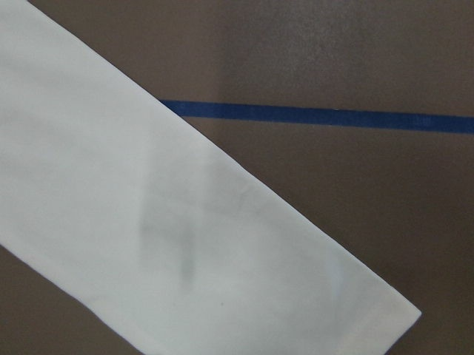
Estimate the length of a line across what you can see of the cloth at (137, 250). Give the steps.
True span ≈ 12.9 cm
Edges: (91, 310), (217, 148)
Span in the image = √((217 - 91)² + (310 - 148)²) = 205 px
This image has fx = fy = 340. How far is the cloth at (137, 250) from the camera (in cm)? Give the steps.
Depth = focal length · true span / span in the image = 340 · 12.9 / 205 = 21.4 cm
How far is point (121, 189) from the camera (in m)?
0.22
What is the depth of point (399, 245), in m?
0.20
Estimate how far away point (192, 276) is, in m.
0.21
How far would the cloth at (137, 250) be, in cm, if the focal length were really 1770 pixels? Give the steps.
Depth = focal length · true span / span in the image = 1770 · 12.9 / 205 = 111.4 cm
